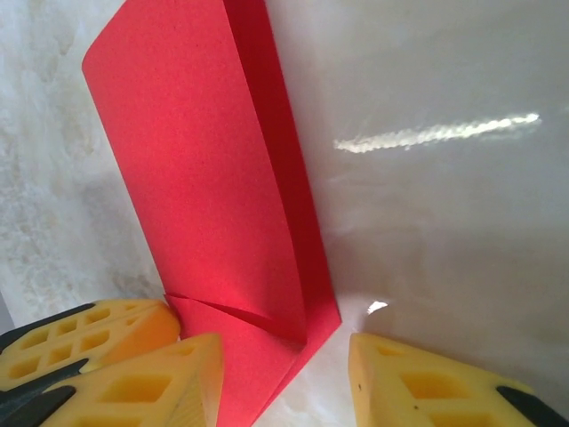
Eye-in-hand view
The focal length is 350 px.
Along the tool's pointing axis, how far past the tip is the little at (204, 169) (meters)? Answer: 0.032 m.
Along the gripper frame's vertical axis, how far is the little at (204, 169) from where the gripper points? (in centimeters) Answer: 4.0 cm up.
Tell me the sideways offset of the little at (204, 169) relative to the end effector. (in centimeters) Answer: 2.4 cm left.
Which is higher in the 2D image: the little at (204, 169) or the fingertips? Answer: The little at (204, 169).
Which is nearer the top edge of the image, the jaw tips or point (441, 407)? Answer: The jaw tips.
